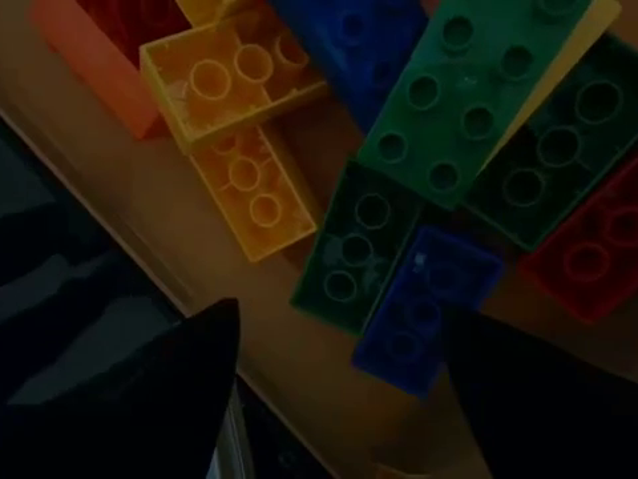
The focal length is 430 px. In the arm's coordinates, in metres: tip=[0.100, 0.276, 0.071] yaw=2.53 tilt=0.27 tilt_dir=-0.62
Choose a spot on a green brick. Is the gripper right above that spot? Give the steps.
Green brick: at (617, 91)
Spot straight below the gripper: (373, 240)
Offset right in the image ≈ 0.069 m
Offset up in the image ≈ 0.053 m
Image right, in the arm's axes = (cos(yaw), sin(yaw)) = (cos(2.53), sin(2.53)) = (-0.819, 0.574)
Image up, in the arm's axes = (-sin(yaw), cos(yaw)) = (-0.574, -0.819)
Move = offset right × image right + offset up × image up = 0.069 × (-0.819, 0.574) + 0.053 × (-0.574, -0.819) = (-0.087, -0.004) m
Target = tip + move = (0.100, 0.276) + (-0.087, -0.004) = (0.013, 0.272) m
Distance to move = √((-0.087)² + (-0.004)²) = 0.087 m
Lined up (within 0.02 m)? 0.087 ≥ 0.02, so no
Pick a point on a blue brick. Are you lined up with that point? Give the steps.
Blue brick: at (449, 272)
Spot straight below the gripper: (373, 240)
Offset right in the image ≈ 0.028 m
Offset up in the image ≈ -0.008 m
Image right, in the arm's axes = (cos(yaw), sin(yaw)) = (cos(2.53), sin(2.53)) = (-0.819, 0.574)
Image up, in the arm's axes = (-sin(yaw), cos(yaw)) = (-0.574, -0.819)
Move = offset right × image right + offset up × image up = 0.028 × (-0.819, 0.574) + (-0.008) × (-0.574, -0.819) = (-0.018, 0.023) m
Target = tip + move = (0.100, 0.276) + (-0.018, 0.023) = (0.082, 0.299) m
Distance to move = √((-0.018)² + 0.023²) = 0.029 m
Lined up (within 0.02 m)? 0.029 ≥ 0.02, so no
